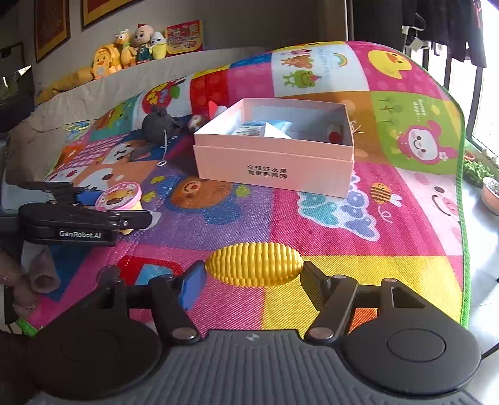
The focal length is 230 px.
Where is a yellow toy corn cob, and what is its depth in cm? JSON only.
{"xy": [254, 265], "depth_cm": 12.7}
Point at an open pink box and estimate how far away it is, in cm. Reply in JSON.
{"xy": [274, 168], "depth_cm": 27.4}
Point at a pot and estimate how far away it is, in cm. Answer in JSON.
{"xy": [118, 195], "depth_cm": 22.2}
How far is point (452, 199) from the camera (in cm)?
27.2
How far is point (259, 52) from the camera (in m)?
0.925
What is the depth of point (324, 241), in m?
0.217
